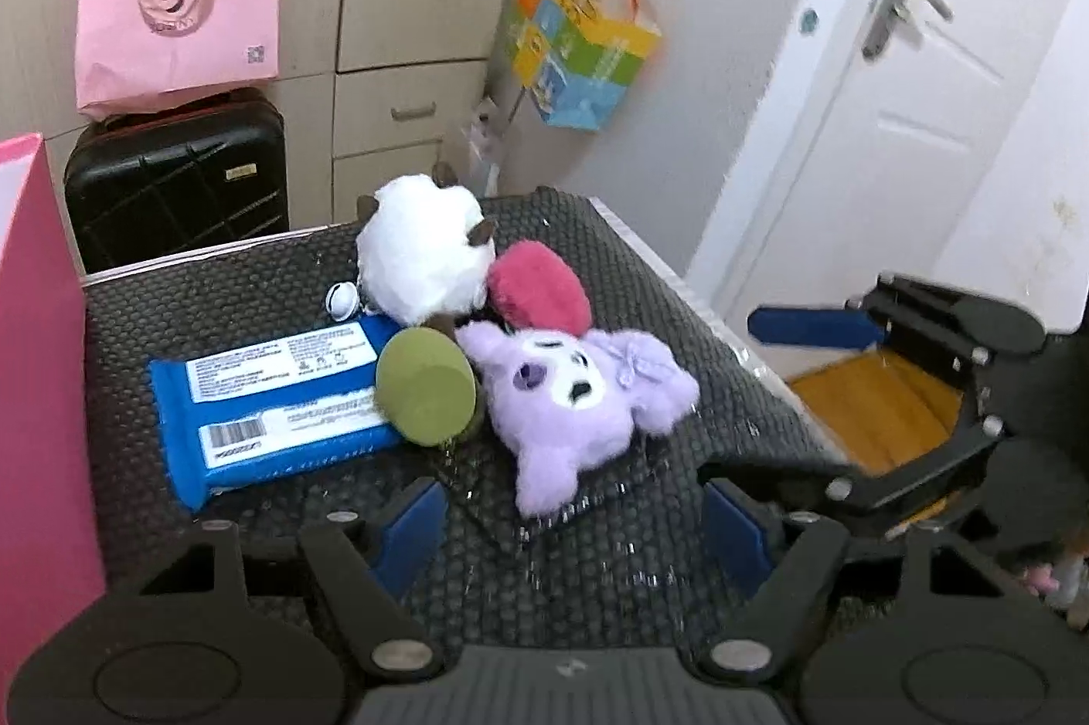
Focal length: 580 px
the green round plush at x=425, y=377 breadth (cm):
4.0
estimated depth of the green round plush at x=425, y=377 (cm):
21.9
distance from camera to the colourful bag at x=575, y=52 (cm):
73.6
